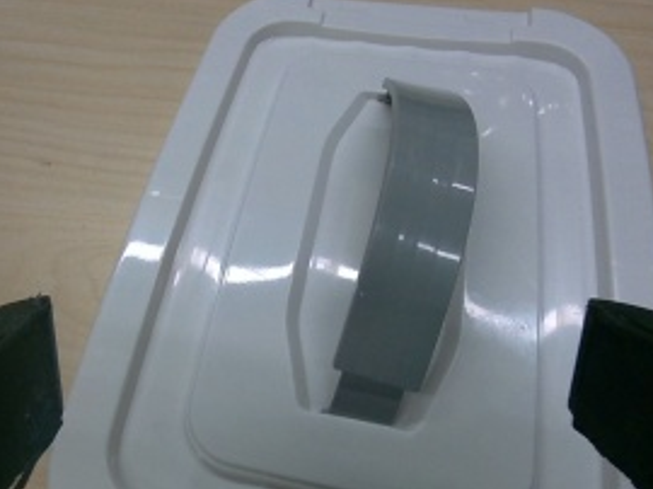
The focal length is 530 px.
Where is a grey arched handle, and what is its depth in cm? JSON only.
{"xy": [414, 260], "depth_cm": 13.5}
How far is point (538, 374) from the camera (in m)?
0.151
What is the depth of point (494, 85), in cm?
21.2
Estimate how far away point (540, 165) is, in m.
0.195
